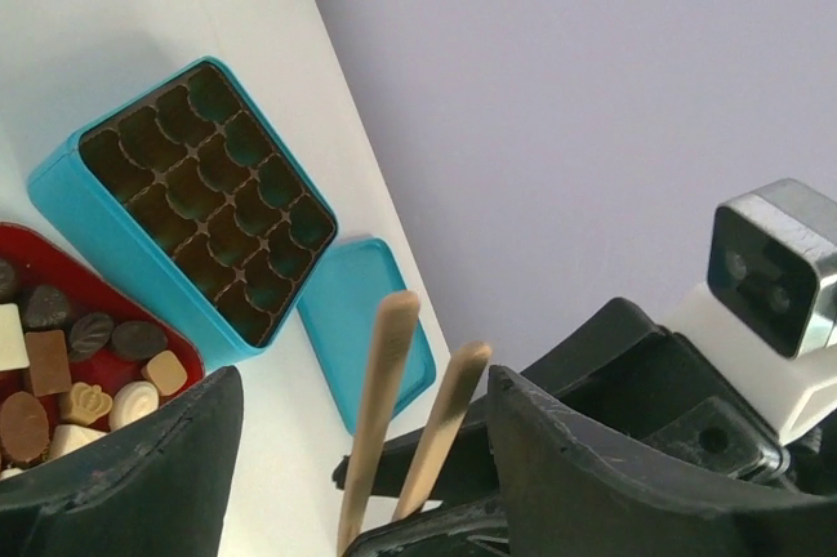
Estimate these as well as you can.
The teal box at column 174, row 190, as compared with the teal lid, is found further to the left in the image.
the teal box at column 174, row 190 is the destination; in depth from the camera, the teal lid goes closer
